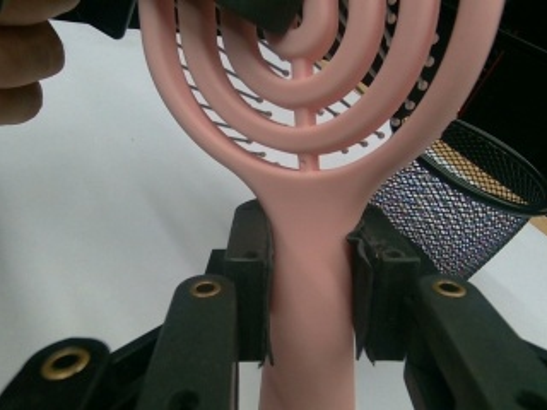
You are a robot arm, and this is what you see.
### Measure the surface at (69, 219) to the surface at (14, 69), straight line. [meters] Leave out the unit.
0.107

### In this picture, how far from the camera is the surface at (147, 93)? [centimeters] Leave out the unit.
33.3

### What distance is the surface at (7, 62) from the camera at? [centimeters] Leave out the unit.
11.3

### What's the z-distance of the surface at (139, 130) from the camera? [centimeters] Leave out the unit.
28.7

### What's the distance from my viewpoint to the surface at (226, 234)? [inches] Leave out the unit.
9.2

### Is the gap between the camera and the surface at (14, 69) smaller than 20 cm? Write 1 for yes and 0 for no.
1

